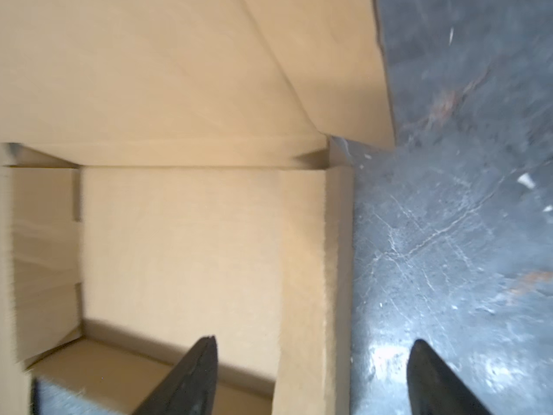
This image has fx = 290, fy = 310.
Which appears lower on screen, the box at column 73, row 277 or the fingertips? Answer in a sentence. In the photo, the fingertips appear lower than the box at column 73, row 277.
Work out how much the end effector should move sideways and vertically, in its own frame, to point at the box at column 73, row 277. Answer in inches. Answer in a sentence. Move 8.9 inches left and 4.4 inches down.
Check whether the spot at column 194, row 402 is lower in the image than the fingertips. Yes.
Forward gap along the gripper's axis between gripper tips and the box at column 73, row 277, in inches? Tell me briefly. About 6.1 inches along the axis.
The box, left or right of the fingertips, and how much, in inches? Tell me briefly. About 8.9 inches left, I think.
